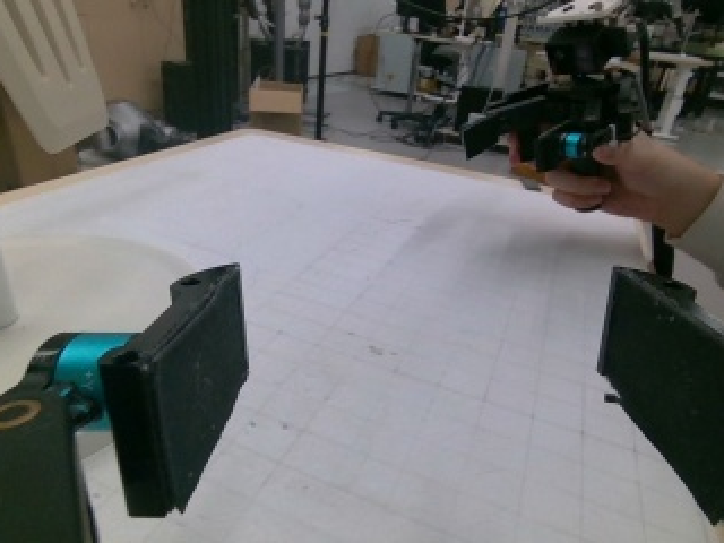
point 252,306 distance to camera:
305 mm.
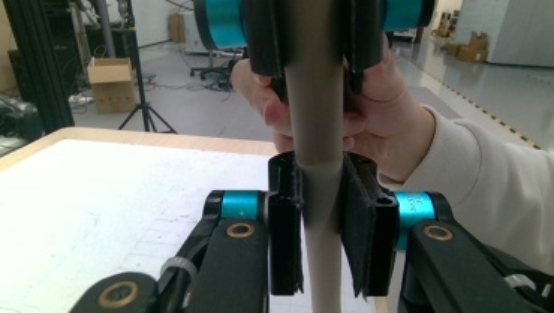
the spatula at 313,113 distance to camera:
79 mm.
